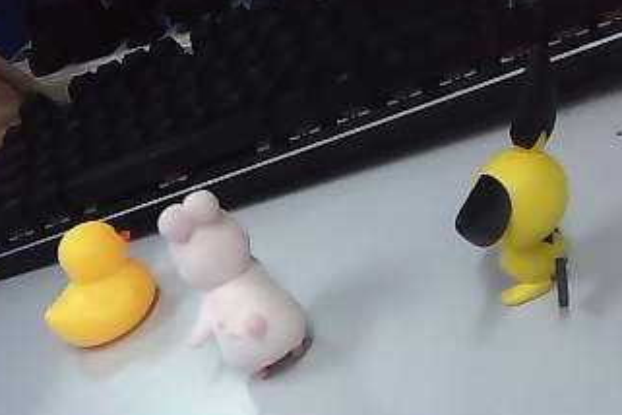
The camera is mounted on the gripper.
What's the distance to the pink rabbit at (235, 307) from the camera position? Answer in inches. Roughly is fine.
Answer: 12 in
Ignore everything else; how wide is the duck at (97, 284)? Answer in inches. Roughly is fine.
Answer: 2 in
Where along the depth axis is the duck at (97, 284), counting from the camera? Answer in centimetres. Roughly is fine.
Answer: 38 cm
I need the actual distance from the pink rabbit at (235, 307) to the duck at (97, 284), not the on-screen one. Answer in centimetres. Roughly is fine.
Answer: 9 cm
